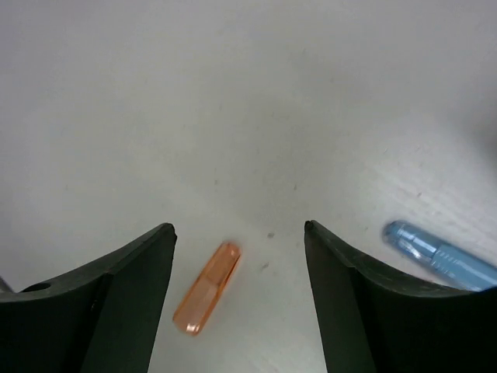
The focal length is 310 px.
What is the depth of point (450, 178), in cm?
24.8
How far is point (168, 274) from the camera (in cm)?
13.6
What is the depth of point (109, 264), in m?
0.092
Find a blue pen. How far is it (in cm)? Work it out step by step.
Location: (435, 252)
Opposite edges: (432, 272), (447, 242)
Size in pixels = √((447 - 432)² + (272 - 242)²) = 34 px
True size ≈ 2.6 cm
Depth = focal length × true size / size in pixels = 310 × 2.6 / 34 = 23.7 cm
